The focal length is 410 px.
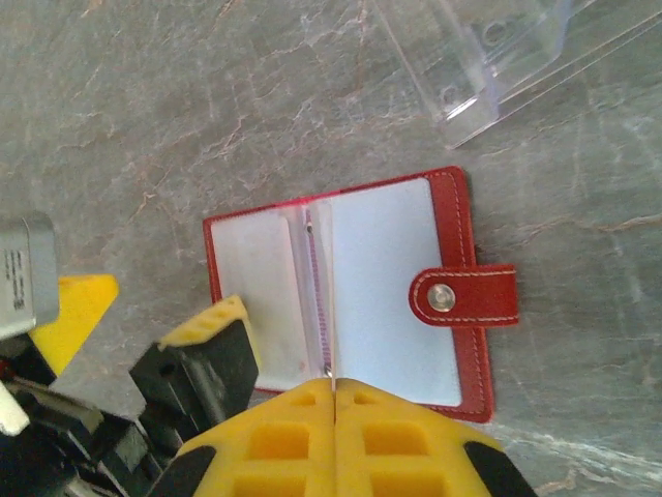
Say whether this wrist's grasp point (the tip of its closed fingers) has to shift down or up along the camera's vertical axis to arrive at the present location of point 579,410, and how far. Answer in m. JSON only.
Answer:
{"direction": "down", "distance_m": 0.025}

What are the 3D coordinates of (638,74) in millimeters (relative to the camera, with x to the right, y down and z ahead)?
(99, -56, 131)

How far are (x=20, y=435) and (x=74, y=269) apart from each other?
0.805 ft

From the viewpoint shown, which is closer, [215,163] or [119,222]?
[215,163]

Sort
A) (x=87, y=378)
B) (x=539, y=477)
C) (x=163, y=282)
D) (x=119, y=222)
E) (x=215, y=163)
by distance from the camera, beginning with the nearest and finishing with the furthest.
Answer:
(x=539, y=477), (x=215, y=163), (x=163, y=282), (x=119, y=222), (x=87, y=378)

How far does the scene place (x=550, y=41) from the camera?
0.471ft

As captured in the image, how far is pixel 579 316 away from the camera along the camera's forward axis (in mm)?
144

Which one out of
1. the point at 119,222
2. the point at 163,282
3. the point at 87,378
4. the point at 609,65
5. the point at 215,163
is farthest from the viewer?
the point at 87,378

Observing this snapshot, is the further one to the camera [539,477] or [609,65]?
[539,477]

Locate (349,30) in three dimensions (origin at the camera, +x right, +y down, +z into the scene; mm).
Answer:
(7, -101, 189)

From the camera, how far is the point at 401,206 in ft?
0.572

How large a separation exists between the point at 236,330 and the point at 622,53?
0.181 metres

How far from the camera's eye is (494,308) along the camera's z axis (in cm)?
15.2

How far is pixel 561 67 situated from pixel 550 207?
0.050m

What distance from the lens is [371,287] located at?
184mm

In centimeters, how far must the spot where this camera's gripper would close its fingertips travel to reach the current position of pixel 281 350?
12.6

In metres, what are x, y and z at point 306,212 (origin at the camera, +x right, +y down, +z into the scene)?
(-0.014, -0.016, 0.202)

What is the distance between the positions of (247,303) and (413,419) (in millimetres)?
168

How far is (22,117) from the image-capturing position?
40.0 centimetres

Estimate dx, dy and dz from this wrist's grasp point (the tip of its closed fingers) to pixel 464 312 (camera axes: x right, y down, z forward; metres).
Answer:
(0.050, -0.009, 0.064)

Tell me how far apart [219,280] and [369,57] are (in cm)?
14.7

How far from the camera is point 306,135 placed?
0.206 metres

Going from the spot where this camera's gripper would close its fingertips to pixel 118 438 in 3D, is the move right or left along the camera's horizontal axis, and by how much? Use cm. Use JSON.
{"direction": "left", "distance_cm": 8.4}

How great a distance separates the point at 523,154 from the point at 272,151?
4.98 inches

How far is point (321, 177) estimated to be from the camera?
20.3cm

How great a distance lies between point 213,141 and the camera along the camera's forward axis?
24.5cm

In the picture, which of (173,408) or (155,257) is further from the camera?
(155,257)
